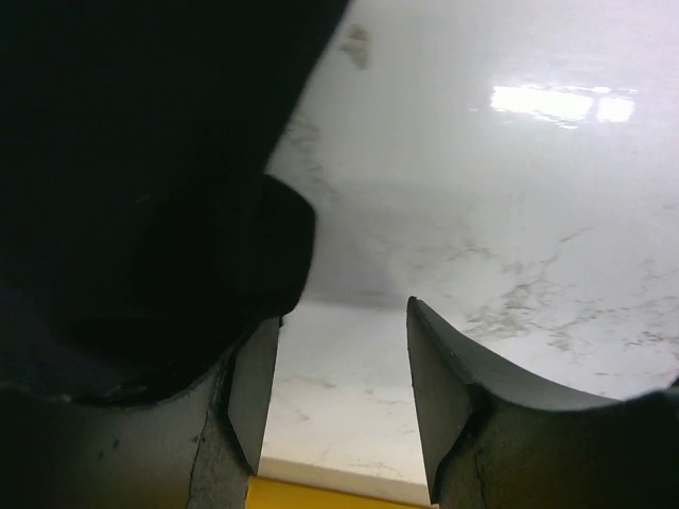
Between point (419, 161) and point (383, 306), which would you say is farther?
point (383, 306)

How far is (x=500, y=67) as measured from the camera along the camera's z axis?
0.363 feet

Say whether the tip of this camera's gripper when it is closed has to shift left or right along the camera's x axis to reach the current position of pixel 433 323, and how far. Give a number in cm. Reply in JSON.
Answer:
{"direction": "right", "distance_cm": 2.6}

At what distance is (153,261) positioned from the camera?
6.06 inches

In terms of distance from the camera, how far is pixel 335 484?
0.814ft

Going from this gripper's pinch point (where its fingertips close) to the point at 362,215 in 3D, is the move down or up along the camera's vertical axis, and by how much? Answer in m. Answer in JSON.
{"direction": "up", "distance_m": 0.032}

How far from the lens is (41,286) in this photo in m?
0.16

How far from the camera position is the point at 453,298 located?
0.16m

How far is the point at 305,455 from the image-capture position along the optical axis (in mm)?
236

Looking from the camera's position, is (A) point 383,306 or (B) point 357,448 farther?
(B) point 357,448

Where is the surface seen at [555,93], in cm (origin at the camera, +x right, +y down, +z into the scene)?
(5.7, -4.4, 11.2)

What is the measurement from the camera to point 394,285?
157mm

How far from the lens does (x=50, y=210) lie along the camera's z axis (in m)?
0.14

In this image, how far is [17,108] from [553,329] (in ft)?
0.65

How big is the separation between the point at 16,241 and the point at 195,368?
112mm

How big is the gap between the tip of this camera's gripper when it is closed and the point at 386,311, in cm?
2.4

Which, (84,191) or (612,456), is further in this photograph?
(84,191)

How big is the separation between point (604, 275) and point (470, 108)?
7.7cm

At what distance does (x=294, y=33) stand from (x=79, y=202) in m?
0.09

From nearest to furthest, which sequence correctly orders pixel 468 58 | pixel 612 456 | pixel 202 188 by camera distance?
1. pixel 612 456
2. pixel 468 58
3. pixel 202 188

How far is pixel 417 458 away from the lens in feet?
0.73

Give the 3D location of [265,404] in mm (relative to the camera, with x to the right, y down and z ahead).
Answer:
(-24, 44, 124)

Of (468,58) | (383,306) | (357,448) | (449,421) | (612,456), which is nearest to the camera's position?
(612,456)

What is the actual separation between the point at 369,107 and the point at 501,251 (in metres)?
0.07

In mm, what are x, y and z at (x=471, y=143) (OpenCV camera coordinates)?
(37, -33, 123)

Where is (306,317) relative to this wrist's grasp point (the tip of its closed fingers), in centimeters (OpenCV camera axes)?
(-1.5, 0.7, 2.4)

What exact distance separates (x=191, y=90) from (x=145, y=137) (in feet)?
0.07
